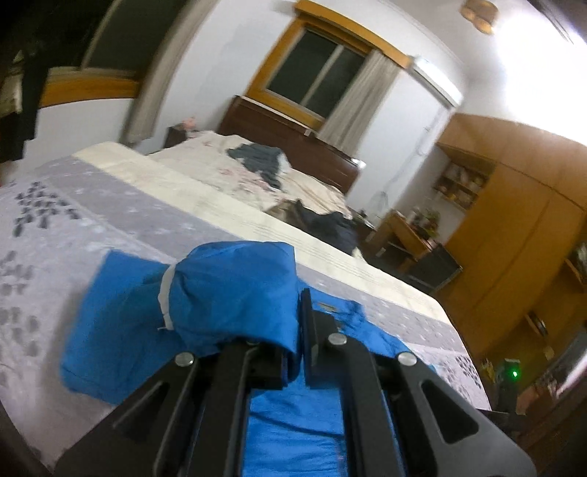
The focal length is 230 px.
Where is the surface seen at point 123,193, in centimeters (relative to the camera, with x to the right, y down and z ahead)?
(-38.0, -10.8, 38.0)

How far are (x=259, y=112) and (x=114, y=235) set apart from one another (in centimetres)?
263.7

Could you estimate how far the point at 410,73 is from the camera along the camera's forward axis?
6.791 ft

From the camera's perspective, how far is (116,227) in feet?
1.007

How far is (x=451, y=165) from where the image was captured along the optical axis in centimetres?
269.6

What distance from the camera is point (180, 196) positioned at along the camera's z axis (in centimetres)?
50.4

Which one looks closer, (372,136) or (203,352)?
(203,352)

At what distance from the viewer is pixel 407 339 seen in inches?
19.70

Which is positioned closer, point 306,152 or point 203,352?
point 203,352

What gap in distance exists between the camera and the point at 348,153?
2.621 m

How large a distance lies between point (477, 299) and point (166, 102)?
336.0 centimetres

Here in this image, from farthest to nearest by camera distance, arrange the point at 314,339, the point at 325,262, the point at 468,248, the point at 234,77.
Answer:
the point at 234,77
the point at 468,248
the point at 325,262
the point at 314,339

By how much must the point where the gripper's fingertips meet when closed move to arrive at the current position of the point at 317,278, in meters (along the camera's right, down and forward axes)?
(0.051, 0.051, 0.393)

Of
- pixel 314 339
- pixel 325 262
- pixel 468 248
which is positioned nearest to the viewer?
pixel 314 339

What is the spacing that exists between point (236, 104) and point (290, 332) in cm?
293.9

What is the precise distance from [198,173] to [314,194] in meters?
1.213

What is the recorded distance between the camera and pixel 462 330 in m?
1.343

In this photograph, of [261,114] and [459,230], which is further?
[261,114]

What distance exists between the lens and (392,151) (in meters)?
2.712

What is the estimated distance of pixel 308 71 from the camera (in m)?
2.296

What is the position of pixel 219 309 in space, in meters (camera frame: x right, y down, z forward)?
(-0.030, 0.027, 0.083)

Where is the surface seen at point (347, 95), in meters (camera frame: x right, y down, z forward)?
(0.627, -1.791, 2.265)

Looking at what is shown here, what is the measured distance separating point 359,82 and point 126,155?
2.716 m

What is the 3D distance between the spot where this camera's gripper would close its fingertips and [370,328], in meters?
0.372

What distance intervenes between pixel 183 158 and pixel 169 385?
5.809 feet

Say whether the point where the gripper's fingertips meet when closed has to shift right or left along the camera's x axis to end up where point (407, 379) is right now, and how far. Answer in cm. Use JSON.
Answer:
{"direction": "right", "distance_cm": 3.4}

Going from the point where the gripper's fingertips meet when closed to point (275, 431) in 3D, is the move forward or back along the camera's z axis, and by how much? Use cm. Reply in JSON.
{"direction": "forward", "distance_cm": 5.7}
